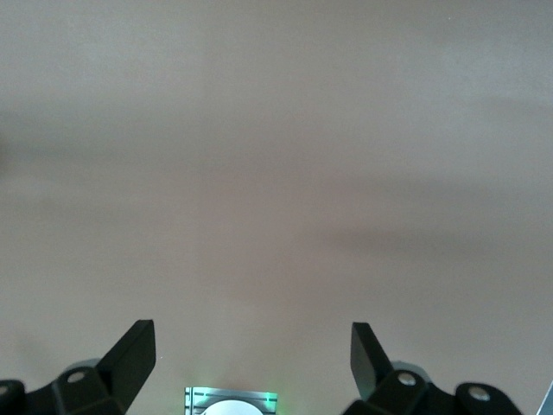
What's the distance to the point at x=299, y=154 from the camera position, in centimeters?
54.5

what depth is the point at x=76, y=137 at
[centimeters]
53.6

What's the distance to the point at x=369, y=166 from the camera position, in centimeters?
55.1

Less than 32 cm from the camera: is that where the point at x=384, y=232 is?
No.

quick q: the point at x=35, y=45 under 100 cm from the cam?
Yes.

